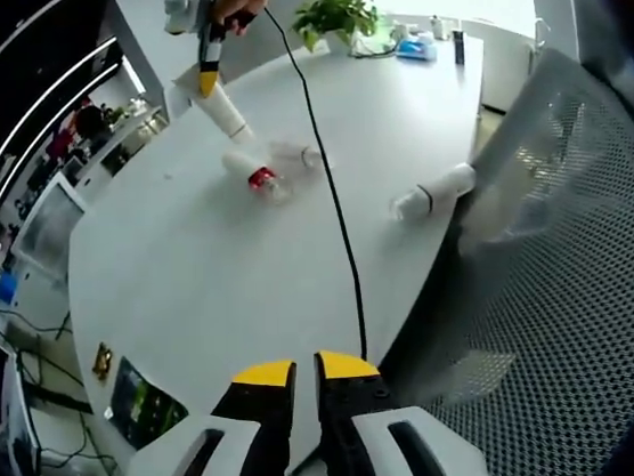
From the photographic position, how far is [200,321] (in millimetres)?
245

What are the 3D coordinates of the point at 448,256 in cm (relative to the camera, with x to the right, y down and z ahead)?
(13.4, 1.8, 22.0)

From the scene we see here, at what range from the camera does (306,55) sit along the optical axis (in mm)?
988

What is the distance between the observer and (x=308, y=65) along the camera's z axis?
803mm

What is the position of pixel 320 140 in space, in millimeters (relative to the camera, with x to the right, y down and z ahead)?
(8, -166, 393)

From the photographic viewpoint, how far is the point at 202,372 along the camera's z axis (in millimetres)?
206

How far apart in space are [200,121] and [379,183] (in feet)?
2.370

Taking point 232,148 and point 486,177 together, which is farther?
point 232,148

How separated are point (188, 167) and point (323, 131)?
32.0cm

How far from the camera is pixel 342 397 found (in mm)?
71

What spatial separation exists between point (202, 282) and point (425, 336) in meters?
0.259

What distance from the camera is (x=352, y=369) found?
0.294 feet

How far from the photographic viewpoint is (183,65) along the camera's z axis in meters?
1.997

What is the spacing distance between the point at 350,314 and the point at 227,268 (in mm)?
159

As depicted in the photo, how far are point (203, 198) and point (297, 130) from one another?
22.0 cm

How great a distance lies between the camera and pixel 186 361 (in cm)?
21.7

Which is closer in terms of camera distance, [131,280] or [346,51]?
[131,280]

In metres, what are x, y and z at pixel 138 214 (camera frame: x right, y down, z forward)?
(-0.410, -0.059, 0.447)

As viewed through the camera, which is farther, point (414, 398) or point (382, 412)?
point (414, 398)

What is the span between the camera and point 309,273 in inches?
9.80

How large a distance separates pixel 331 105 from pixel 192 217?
0.374 m

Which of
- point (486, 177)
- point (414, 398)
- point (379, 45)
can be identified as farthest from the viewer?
point (379, 45)

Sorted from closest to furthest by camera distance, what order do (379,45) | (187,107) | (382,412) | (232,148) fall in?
(382,412) → (232,148) → (379,45) → (187,107)
